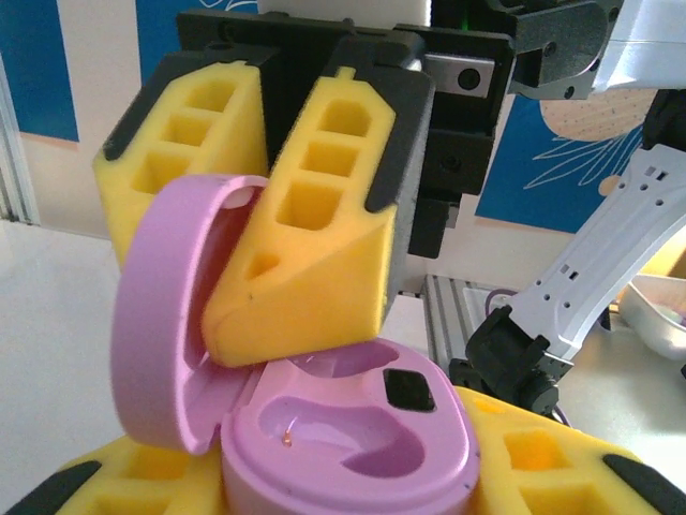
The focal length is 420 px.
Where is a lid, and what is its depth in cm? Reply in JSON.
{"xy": [194, 222], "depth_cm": 5.7}
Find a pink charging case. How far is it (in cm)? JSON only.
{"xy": [358, 428], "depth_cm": 7.3}
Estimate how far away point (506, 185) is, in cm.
65.6
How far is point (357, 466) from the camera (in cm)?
6.9
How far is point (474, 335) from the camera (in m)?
0.42
